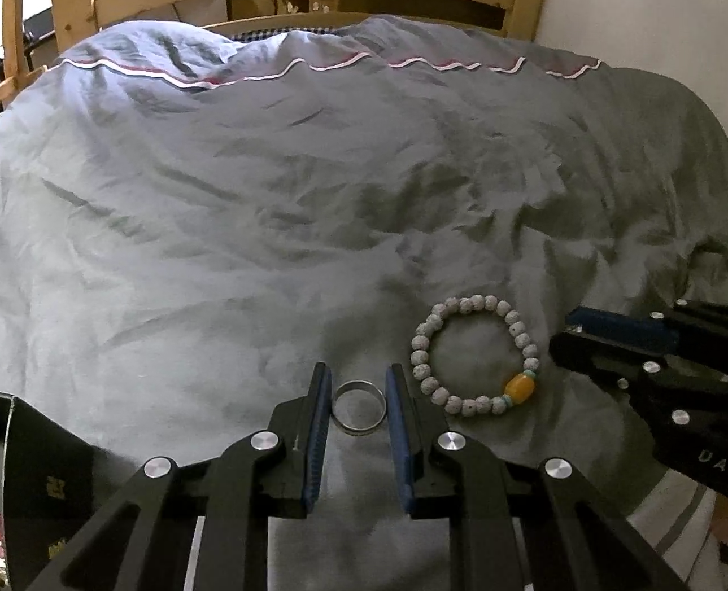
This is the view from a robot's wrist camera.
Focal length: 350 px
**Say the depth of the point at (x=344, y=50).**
Maybe 37.9 cm.

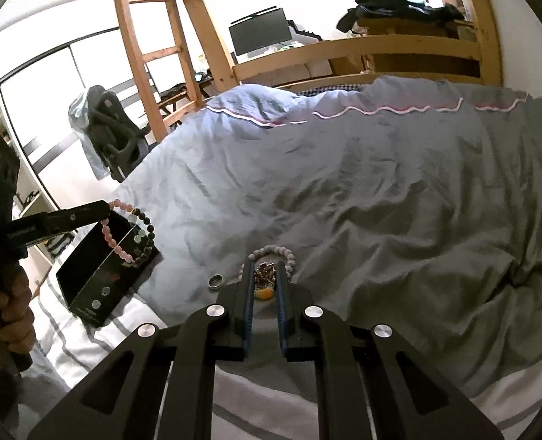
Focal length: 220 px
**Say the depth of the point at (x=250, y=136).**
Maybe 49.7 cm.

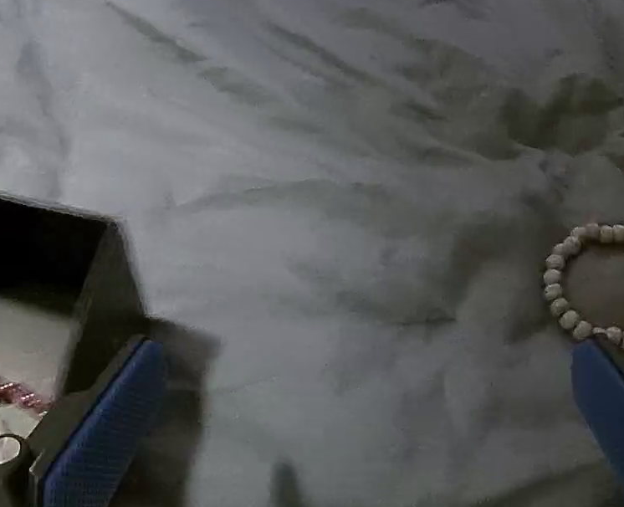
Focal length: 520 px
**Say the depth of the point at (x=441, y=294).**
Maybe 21.0 cm.

